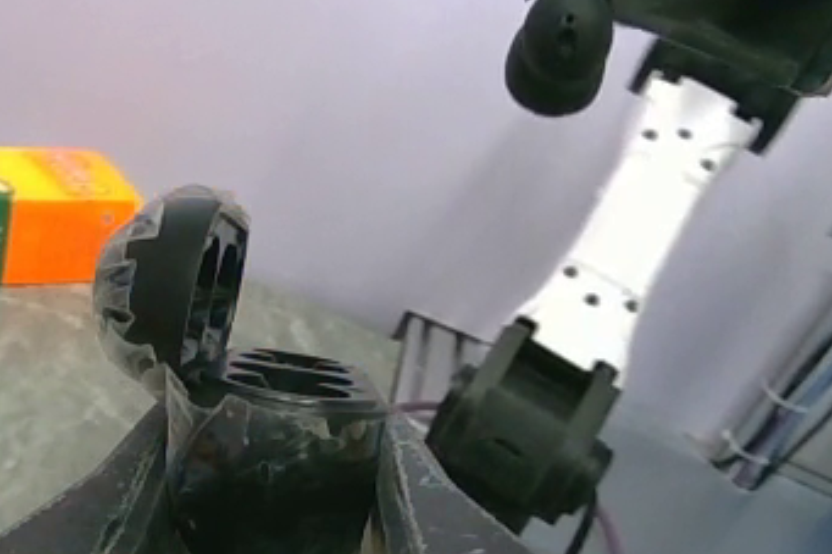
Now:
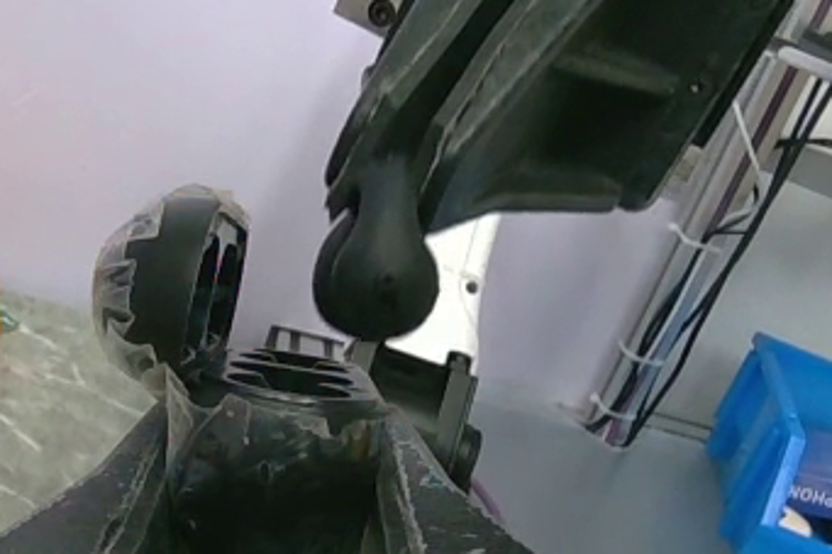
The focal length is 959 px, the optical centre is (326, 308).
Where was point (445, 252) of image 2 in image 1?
[608, 261]
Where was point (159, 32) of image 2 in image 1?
[340, 4]
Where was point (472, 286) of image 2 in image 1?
[631, 305]
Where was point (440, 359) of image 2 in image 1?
[586, 366]
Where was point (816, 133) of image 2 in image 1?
out of view
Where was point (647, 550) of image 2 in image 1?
out of view
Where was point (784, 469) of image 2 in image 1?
out of view
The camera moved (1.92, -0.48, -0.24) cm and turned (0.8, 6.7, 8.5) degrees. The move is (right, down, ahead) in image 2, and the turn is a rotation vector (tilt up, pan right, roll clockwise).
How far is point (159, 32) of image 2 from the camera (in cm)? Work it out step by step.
Same point in image 1: (340, 4)
Lens distortion: small
With the camera's turn undone = (340, 4) rotated by (-0.8, -6.7, -8.5) degrees = (184, 26)
Shift in x = 184 - 159 = 25 px
Pixels from centre = 184 - 326 = -142 px
Depth = (focal length * move right - pixels from centre * move ahead) / shift = (959 * 1.92 - (-142) * (-0.24)) / 25 = (1841.28 - 34.08) / 25 = 1807.2 / 25 = 72.3 cm
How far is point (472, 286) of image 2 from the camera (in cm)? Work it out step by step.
Same point in image 1: (631, 305)
Lens distortion: small
With the camera's turn undone = (631, 305) rotated by (-0.8, -6.7, -8.5) degrees = (509, 283)
Shift in x = 509 - 472 = 37 px
Pixels from centre = 509 - 326 = 183 px
Depth = (focal length * move right - pixels from centre * move ahead) / shift = (959 * 1.92 - 183 * (-0.24)) / 37 = (1841.28 - (-43.92)) / 37 = 1885.2 / 37 = 51.0 cm
